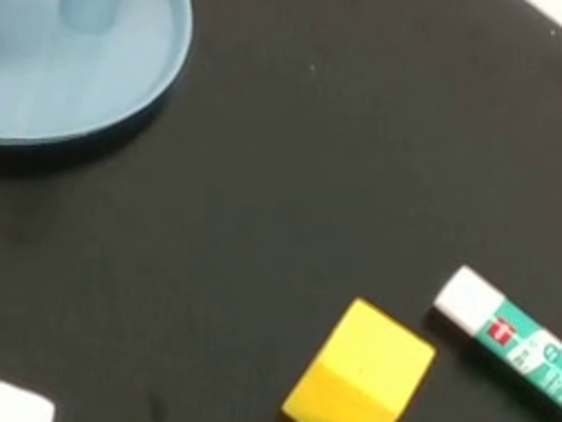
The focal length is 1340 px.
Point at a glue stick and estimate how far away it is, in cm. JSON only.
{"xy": [469, 300], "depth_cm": 54.5}
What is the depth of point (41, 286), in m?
0.495
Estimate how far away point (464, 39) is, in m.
0.672
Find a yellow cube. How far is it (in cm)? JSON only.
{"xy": [364, 373], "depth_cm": 47.5}
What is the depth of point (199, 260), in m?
0.529
